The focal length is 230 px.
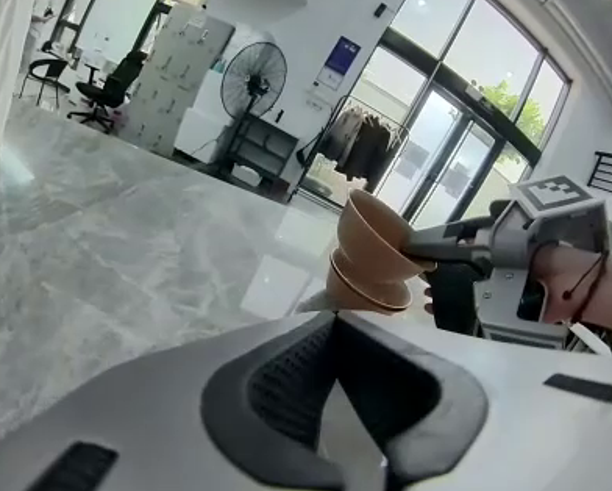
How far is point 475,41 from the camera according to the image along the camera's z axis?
7.377 ft

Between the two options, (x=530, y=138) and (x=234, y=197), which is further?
(x=530, y=138)

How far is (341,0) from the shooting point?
2.038 m

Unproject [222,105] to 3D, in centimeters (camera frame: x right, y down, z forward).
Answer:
(-100.4, -156.0, 235.9)

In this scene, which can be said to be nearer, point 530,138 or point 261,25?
point 261,25

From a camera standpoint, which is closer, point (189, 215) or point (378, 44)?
point (189, 215)

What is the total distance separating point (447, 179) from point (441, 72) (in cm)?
170.9

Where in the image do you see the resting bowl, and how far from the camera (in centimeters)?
(362, 294), 25.9 centimeters

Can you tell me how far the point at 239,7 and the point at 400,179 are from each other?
11.315ft

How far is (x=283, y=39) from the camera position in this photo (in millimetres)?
2325

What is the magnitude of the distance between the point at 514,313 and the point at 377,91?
3550mm

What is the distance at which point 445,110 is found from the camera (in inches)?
112.16

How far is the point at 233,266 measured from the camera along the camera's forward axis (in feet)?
0.906

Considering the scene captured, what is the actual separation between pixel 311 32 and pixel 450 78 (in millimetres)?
2182

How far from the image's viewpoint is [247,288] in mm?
260

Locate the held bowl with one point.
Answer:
(375, 235)

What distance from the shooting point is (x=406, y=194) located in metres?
3.508

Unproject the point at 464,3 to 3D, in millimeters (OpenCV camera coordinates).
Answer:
(2419, -3655, 1966)

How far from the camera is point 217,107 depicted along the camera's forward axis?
7.739ft
